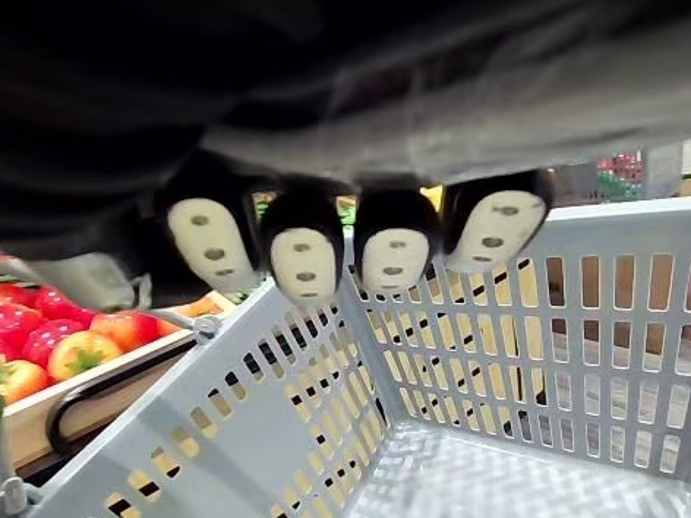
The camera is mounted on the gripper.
measured depth of pixel (549, 305) = 29.6 centimetres
pixel (390, 258) camera distance = 9.2 centimetres
farther object (pixel (559, 313) | pixel (328, 233)) = pixel (559, 313)
nearest to cam (pixel (567, 2)|pixel (305, 331)) = pixel (567, 2)
pixel (376, 495) depth value = 32.7 centimetres
